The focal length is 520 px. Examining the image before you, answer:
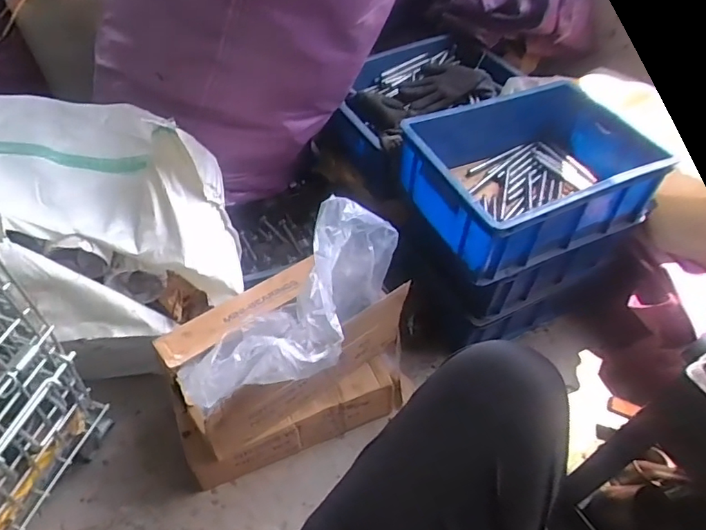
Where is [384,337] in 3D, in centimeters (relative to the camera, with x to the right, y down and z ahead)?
(5.7, 13.2, 94.6)

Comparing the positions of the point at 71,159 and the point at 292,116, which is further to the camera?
the point at 292,116

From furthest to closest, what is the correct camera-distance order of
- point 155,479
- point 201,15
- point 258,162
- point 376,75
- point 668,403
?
point 376,75
point 258,162
point 155,479
point 201,15
point 668,403

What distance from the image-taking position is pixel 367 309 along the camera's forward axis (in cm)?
87.9

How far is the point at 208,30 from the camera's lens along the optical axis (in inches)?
31.15

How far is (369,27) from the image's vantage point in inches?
33.16

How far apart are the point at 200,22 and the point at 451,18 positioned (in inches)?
27.10

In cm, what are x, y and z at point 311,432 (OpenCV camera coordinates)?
(-7.4, 30.1, 93.8)

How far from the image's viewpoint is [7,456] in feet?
2.204

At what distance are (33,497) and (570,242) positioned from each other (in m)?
0.961

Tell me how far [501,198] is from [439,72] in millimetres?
379

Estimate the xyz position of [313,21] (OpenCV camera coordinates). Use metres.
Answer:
(-0.059, -0.367, 0.779)

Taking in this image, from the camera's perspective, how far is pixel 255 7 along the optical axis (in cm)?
75.1

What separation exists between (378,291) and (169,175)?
378 millimetres

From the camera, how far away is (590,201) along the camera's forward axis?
0.919 m

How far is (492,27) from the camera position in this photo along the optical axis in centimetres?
118.5

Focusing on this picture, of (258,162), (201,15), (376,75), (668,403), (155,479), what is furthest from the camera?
(376,75)

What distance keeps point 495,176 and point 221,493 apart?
790 mm

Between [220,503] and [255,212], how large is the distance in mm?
622

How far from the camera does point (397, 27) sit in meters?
1.405

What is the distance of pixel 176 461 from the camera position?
0.918 metres

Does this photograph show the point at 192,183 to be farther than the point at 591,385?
No

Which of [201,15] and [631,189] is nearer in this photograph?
[201,15]
